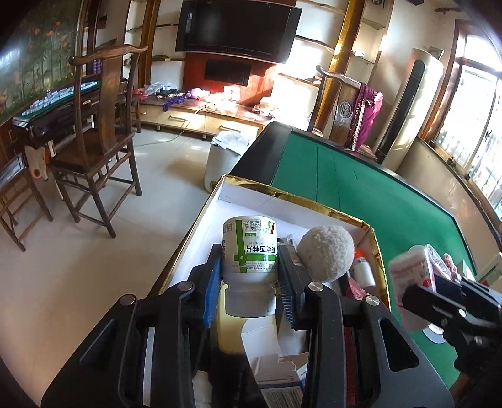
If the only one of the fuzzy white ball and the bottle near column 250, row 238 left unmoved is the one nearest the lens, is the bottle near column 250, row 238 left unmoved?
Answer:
yes
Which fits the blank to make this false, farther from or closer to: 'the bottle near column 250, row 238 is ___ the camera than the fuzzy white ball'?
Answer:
farther from
